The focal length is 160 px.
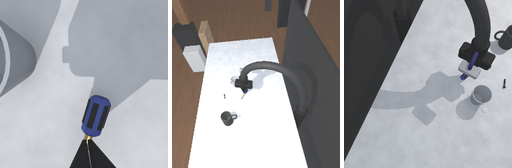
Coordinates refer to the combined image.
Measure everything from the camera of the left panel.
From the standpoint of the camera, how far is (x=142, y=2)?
0.545 ft

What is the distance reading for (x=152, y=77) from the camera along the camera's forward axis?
0.177 meters

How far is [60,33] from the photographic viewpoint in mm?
173

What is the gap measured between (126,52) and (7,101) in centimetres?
15.2

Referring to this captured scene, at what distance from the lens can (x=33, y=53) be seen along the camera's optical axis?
16.4 centimetres

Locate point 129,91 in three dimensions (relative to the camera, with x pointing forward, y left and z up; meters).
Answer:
(0.180, -0.052, -0.009)

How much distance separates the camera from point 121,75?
0.178 metres

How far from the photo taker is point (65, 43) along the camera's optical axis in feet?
0.573

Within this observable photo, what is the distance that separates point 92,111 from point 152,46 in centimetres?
9.5

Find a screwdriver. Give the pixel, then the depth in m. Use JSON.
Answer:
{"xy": [95, 116], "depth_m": 0.161}

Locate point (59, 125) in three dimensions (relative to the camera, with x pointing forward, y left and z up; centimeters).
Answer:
(18.9, 3.0, -5.0)

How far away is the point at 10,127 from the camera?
192 mm

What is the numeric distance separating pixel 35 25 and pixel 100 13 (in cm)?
7.2

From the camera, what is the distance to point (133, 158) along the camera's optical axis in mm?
192
